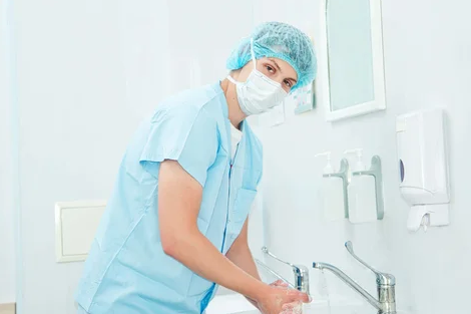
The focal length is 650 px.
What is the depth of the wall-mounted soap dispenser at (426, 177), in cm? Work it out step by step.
Endpoints: (419, 110), (425, 229)
Physical size ≈ 25.7 cm
Apparent size = √((425 - 419)² + (229 - 110)²) = 119 px
Distance from the camera = focal length × physical size / apparent size = 650 × 25.7 / 119 = 140.4 cm
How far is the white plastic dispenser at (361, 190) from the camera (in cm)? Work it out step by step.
Endpoints: (361, 149), (364, 222)
Physical size ≈ 18.9 cm
Apparent size = √((364 - 361)² + (222 - 149)²) = 73 px
Distance from the camera = focal length × physical size / apparent size = 650 × 18.9 / 73 = 168.3 cm
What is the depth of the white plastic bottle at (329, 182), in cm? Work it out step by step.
Endpoints: (329, 151), (339, 220)
Physical size ≈ 19.2 cm
Apparent size = √((339 - 329)² + (220 - 151)²) = 70 px
Distance from the camera = focal length × physical size / apparent size = 650 × 19.2 / 70 = 178.3 cm
